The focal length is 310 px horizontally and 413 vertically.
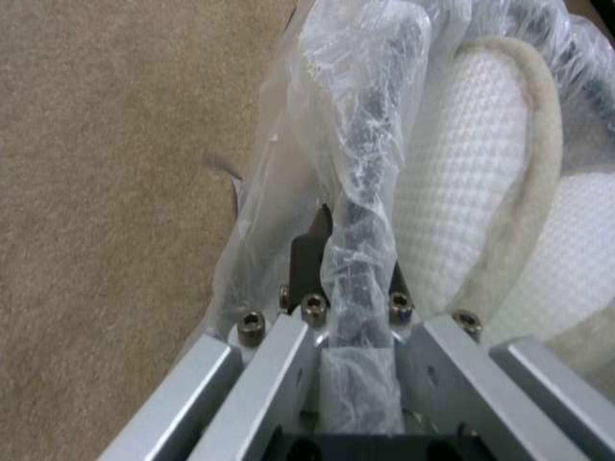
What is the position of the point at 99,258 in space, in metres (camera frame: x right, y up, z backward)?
(-0.195, -0.019, -0.290)

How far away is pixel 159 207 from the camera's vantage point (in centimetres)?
32.4

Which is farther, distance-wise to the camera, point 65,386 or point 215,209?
point 215,209

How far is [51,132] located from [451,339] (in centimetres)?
36.5

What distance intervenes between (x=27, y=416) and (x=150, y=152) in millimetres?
202

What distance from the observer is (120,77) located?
0.335 metres

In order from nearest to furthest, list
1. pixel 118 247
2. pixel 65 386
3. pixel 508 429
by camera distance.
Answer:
pixel 508 429, pixel 65 386, pixel 118 247

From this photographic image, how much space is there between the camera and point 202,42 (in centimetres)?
38.9

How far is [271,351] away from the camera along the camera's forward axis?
8.3 cm

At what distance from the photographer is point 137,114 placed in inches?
13.16

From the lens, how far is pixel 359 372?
0.297 feet

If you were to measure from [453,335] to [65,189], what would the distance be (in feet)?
1.116

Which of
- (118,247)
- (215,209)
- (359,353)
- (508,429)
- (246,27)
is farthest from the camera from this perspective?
(246,27)

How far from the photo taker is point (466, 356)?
8.0 centimetres

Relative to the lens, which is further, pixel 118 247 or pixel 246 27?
pixel 246 27

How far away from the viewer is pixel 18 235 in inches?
10.48

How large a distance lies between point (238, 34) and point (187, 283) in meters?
0.260

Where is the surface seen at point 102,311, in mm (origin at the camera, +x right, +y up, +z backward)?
(-187, -54, -282)

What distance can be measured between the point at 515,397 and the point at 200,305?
0.298m

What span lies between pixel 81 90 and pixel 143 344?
20.4 centimetres

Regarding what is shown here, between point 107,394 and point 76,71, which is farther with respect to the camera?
point 76,71

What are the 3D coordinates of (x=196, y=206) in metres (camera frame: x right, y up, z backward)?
(-0.122, 0.021, -0.341)

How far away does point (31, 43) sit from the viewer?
0.303 m
